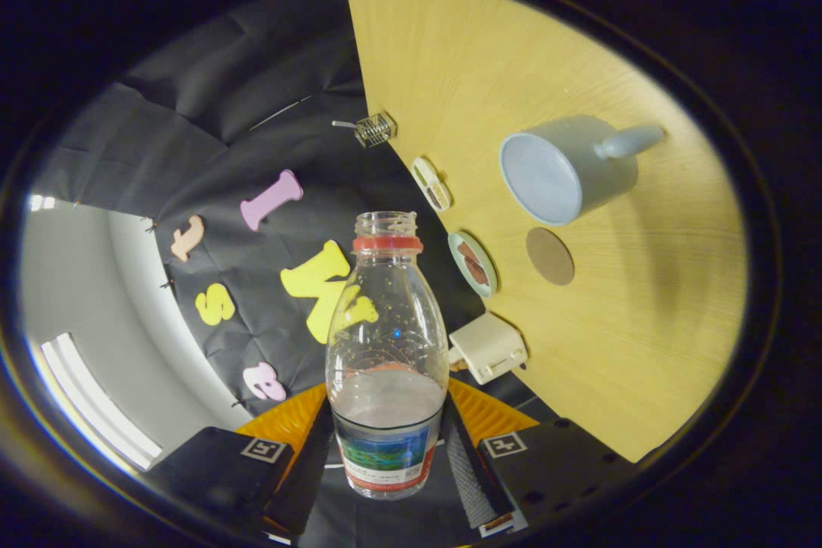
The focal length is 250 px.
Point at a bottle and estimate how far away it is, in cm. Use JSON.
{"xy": [387, 371], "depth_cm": 9.0}
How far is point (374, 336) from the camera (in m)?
0.093
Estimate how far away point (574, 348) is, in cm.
29.7
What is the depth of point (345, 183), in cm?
82.0
